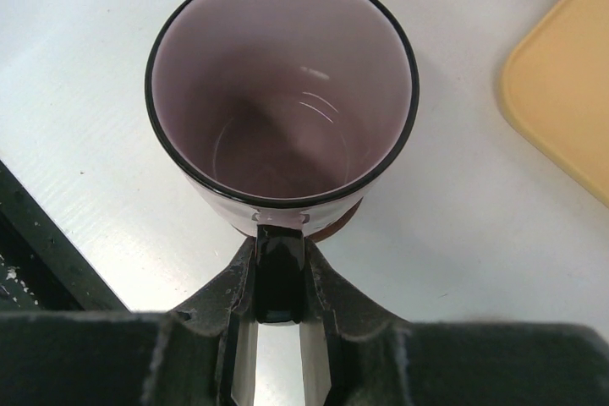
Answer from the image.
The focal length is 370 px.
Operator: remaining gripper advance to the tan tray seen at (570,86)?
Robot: About 9.9 cm, forward only.
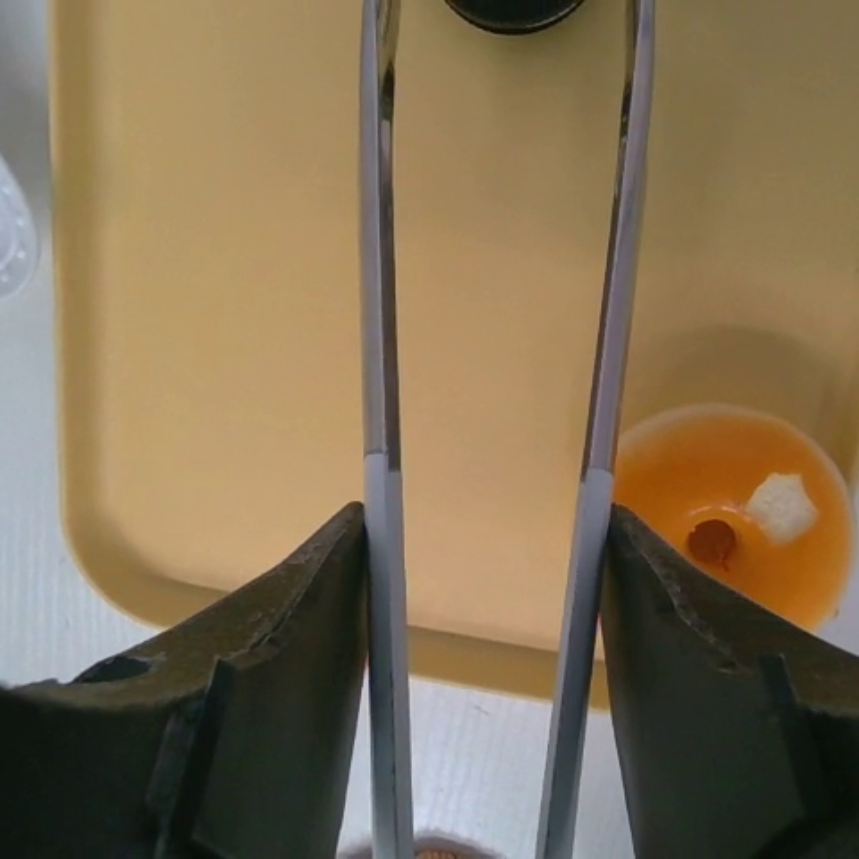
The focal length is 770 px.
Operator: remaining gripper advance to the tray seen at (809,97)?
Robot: About 9.8 cm, forward only.
